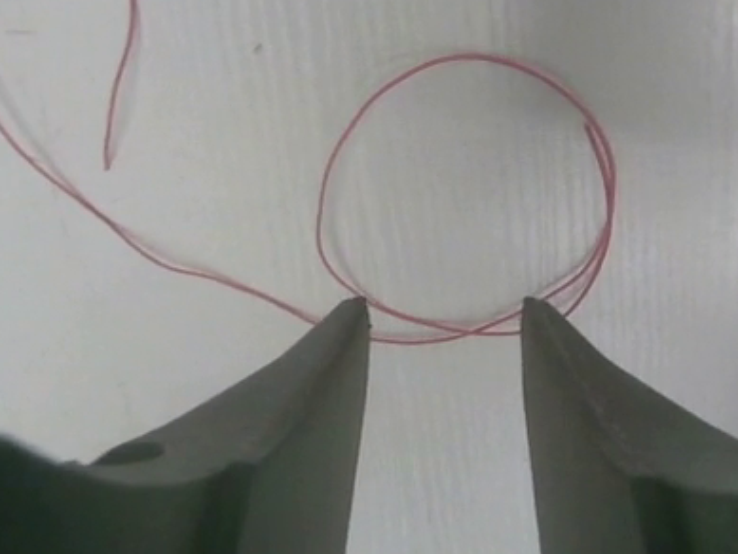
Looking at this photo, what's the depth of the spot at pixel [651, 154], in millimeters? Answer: approx. 194 mm
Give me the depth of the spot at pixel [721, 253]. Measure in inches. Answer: approx. 7.8 in
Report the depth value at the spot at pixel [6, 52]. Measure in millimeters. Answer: approx. 253 mm
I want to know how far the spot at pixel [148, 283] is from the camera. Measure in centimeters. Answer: approx. 27.4 cm
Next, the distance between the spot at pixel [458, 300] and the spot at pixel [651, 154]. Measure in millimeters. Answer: approx. 75 mm
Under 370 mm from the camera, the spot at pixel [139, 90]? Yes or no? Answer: yes
